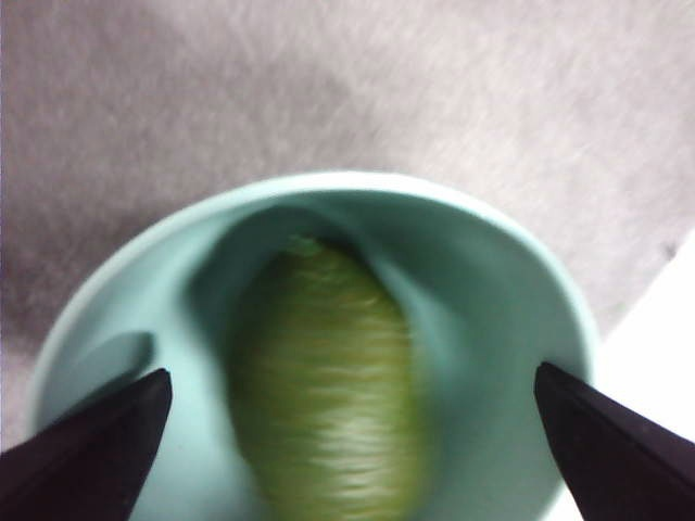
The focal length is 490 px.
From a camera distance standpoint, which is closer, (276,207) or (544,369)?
(544,369)

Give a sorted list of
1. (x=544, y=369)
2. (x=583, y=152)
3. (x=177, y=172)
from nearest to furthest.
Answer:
(x=544, y=369) < (x=177, y=172) < (x=583, y=152)

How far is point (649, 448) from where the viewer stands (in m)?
0.08

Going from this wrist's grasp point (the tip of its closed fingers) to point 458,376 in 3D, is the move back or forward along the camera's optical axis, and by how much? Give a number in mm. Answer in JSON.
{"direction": "forward", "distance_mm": 33}

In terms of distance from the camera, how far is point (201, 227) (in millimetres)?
137

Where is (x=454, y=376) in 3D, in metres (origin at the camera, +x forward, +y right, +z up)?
(0.157, 0.031, -0.037)

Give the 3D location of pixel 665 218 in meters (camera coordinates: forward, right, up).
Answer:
(0.198, 0.124, 0.017)

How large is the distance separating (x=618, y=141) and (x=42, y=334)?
20.0cm

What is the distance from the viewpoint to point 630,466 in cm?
8.5

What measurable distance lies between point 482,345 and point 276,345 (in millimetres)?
67

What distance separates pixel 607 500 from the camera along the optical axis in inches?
3.64

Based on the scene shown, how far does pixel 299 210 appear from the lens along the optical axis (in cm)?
14.6

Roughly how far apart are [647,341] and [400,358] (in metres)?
0.15

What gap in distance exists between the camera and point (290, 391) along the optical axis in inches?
4.47

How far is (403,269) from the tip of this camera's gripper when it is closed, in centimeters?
4.6

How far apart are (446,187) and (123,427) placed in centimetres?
11.7

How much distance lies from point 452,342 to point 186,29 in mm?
119

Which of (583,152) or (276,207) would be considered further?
(583,152)

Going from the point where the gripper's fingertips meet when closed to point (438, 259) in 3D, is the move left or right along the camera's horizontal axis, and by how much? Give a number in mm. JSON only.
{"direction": "right", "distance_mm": 25}

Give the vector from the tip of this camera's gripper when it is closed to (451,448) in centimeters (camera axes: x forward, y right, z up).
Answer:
(2.8, 2.8, -2.8)

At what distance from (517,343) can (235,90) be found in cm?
10.8

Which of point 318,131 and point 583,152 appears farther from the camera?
point 583,152

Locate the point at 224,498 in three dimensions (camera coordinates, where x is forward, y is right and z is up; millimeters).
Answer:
(140, -37, -67)

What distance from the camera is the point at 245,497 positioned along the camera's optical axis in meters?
0.14

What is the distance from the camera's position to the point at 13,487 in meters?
0.07

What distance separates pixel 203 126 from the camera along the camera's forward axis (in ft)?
0.45

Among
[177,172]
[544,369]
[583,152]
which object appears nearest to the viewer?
[544,369]
